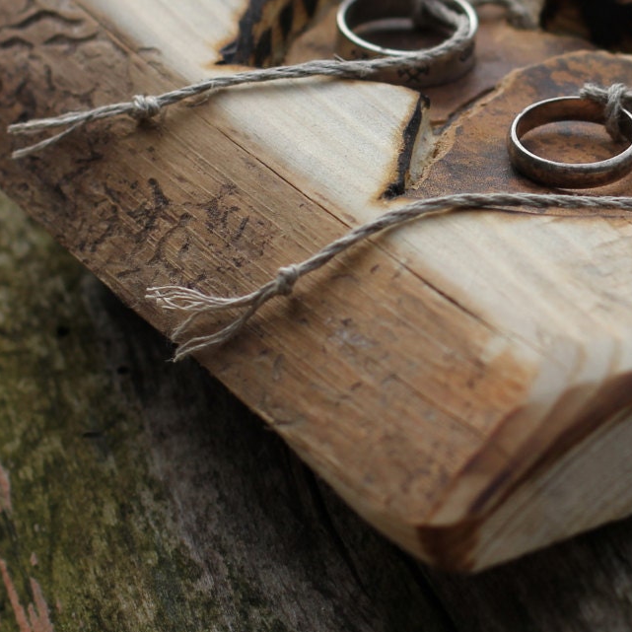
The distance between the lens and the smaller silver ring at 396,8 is 0.275 m.
